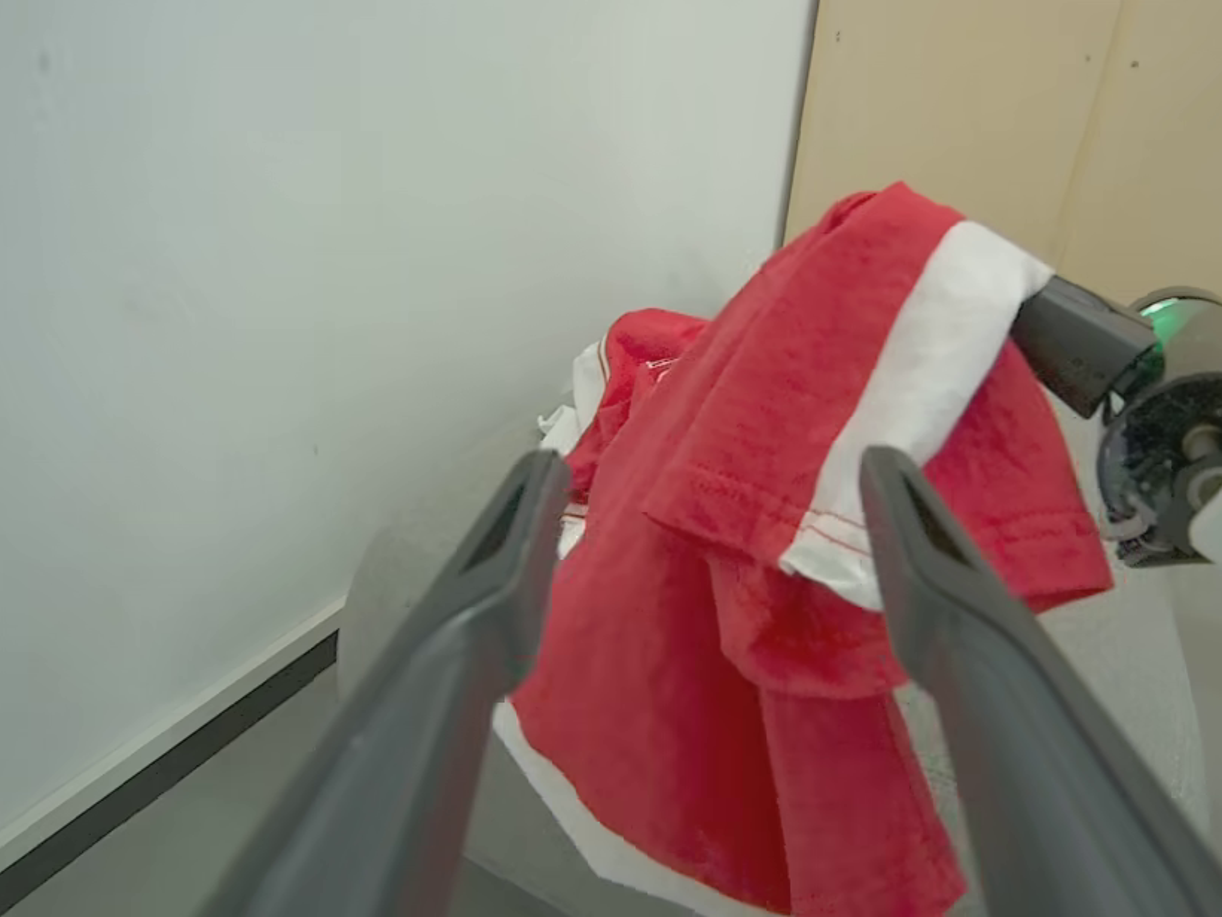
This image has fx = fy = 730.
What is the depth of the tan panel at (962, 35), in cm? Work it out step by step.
Actual size: about 50.6 cm
Endpoints: (819, 13), (1105, 57)
Size in the image = sqrt((1105 - 819)^2 + (57 - 13)^2) = 289 px
Depth = focal length * actual size / size in the image = 730 * 50.6 / 289 = 127.8 cm
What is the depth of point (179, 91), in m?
0.497
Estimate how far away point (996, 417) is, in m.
0.187
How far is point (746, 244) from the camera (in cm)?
148.4
